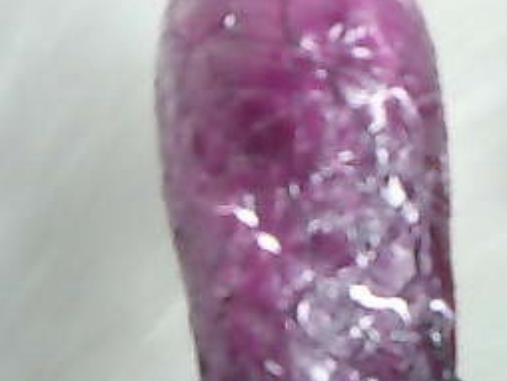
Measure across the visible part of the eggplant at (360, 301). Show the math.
Real size ~ 2.9 cm
Opposite edges: (190, 317), (453, 293)
Size in pixels = sqrt((453 - 190)**2 + (317 - 293)**2) = 264 px
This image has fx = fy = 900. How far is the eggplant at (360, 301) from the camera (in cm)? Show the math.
Depth = focal length * real size / size in pixels = 900 * 2.9 / 264 = 9.9 cm
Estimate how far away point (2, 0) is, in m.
0.471
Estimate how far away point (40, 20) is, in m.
0.466
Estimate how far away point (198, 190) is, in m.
0.095
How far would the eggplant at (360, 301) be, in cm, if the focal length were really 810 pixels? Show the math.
Depth = focal length * real size / size in pixels = 810 * 2.9 / 264 = 8.9 cm
